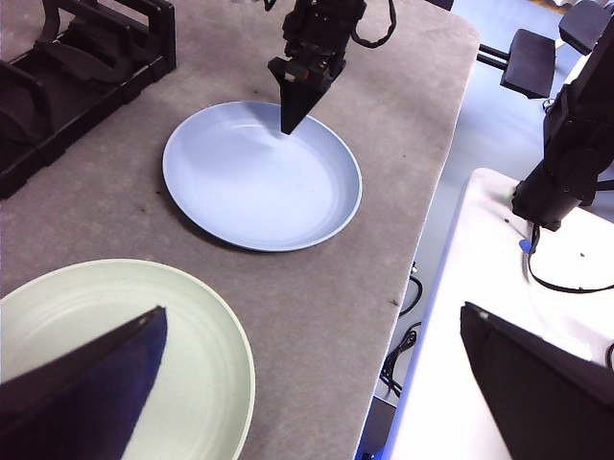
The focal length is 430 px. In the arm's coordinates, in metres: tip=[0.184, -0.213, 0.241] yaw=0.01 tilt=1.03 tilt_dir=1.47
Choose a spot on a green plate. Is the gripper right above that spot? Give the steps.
Green plate: pixel (96, 316)
Going straight down, the gripper lands: below the image
Error right in the image: about -0.133 m
Error up in the image: about 0.103 m
Image right, in the arm's axes = (cos(yaw), sin(yaw)) = (cos(0.01), sin(0.01)) = (1.000, 0.010)
Image up, in the arm's axes = (-sin(yaw), cos(yaw)) = (-0.010, 1.000)
Move = error right * image right + error up * image up = -0.133 * (1.000, 0.010) + 0.103 * (-0.010, 1.000) = (-0.134, 0.102) m
Goal = tip + move = (0.184, -0.213) + (-0.134, 0.102) = (0.050, -0.111) m
Length of the move = sqrt((-0.134)^2 + 0.102^2) = 0.168 m
Lined up (within 0.02 m)? 0.168 >= 0.02, so no
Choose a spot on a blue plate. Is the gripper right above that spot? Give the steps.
Blue plate: pixel (254, 182)
Going straight down, the gripper lands: below the image
Error right in the image: about -0.025 m
Error up in the image: about 0.267 m
Image right, in the arm's axes = (cos(yaw), sin(yaw)) = (cos(0.01), sin(0.01)) = (1.000, 0.010)
Image up, in the arm's axes = (-sin(yaw), cos(yaw)) = (-0.010, 1.000)
Move = error right * image right + error up * image up = -0.025 * (1.000, 0.010) + 0.267 * (-0.010, 1.000) = (-0.028, 0.267) m
Goal = tip + move = (0.184, -0.213) + (-0.028, 0.267) = (0.156, 0.054) m
Length of the move = sqrt((-0.028)^2 + 0.267^2) = 0.268 m
Lined up (within 0.02 m)? 0.268 >= 0.02, so no
